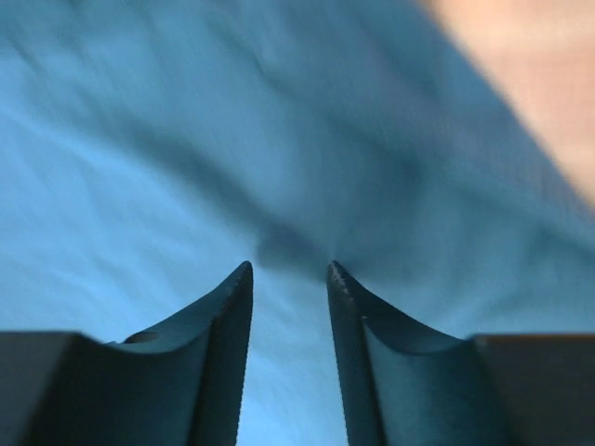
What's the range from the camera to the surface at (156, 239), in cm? Its depth is about 17.0 centimetres.
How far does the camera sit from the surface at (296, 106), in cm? I'd estimate 12.6 centimetres.
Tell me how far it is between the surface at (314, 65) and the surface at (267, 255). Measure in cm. Around 8.0 centimetres.
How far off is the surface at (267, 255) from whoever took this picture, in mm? About 158 millimetres.
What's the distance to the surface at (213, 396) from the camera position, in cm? I'd estimate 7.7 centimetres.
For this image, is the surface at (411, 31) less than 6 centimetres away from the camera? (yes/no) no
